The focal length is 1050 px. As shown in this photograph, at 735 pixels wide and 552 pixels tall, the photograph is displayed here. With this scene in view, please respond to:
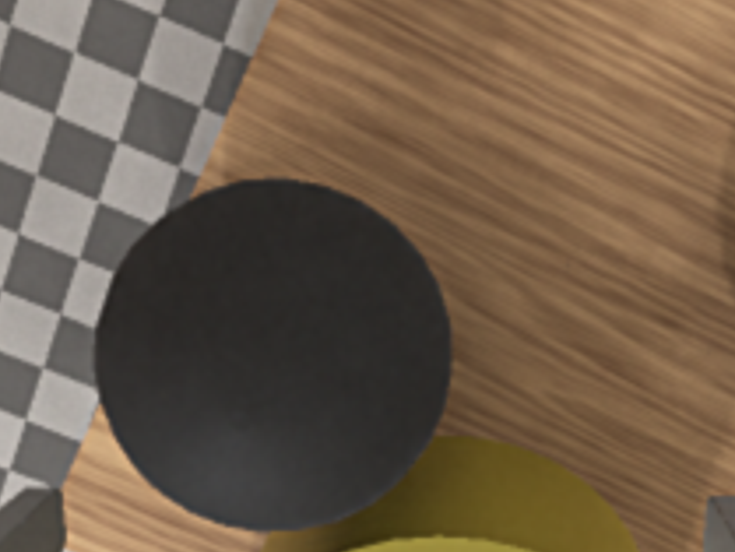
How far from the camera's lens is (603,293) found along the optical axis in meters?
0.226

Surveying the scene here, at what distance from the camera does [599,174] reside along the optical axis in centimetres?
22.0

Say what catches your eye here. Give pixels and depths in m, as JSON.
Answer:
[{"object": "ball", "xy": [272, 356], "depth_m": 0.169}]

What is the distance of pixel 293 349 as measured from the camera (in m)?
0.169

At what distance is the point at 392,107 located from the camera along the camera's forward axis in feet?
0.726

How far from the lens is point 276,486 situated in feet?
0.576

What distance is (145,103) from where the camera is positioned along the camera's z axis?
0.744ft
